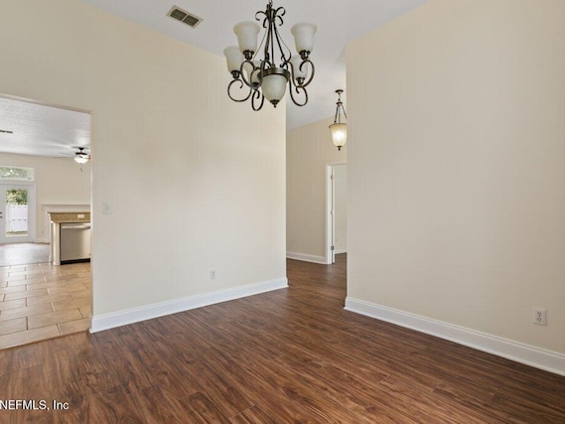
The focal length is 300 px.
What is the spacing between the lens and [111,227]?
2.99 meters

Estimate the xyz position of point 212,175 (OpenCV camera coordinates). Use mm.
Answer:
(-884, -464, 3777)

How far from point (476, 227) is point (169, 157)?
3.13m

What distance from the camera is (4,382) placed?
2013mm

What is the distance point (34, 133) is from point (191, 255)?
592cm

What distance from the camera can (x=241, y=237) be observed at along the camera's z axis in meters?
4.08

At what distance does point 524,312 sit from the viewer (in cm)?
237

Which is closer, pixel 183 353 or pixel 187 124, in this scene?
pixel 183 353

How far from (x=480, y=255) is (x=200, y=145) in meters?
3.11

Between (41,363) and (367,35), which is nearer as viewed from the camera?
(41,363)

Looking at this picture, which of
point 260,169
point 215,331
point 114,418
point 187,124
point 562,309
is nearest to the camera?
point 114,418

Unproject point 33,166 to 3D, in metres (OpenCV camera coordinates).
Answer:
(-8.16, -1.49, 9.62)

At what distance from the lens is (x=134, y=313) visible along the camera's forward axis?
10.3ft

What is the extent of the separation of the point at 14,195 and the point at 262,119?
33.5ft

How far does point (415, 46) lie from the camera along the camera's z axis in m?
2.99

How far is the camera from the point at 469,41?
264cm

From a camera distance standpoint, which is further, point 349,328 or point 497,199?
point 349,328

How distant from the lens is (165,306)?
335 centimetres

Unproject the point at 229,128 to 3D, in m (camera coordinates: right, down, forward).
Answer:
(-0.70, -1.10, 3.94)

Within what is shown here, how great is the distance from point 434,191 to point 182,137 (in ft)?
9.05

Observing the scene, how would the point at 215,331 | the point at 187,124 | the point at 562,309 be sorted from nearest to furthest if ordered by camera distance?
the point at 562,309
the point at 215,331
the point at 187,124

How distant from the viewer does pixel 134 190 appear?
124 inches

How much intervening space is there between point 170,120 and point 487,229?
3.31 meters
